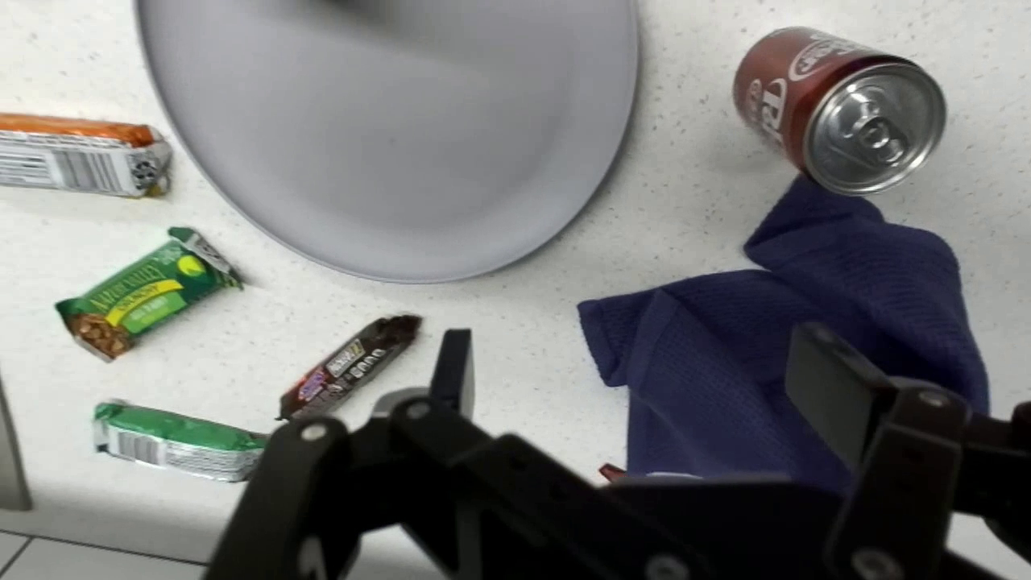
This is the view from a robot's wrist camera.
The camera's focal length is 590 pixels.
Operator: Before the grasp: does the brown-wrapped bar fit within a 3 inches grip aperture? (yes/no)
Robot: Yes.
Operator: Compare the depth of the brown-wrapped bar and the cloth; which is closer to the camera?
Robot: The cloth.
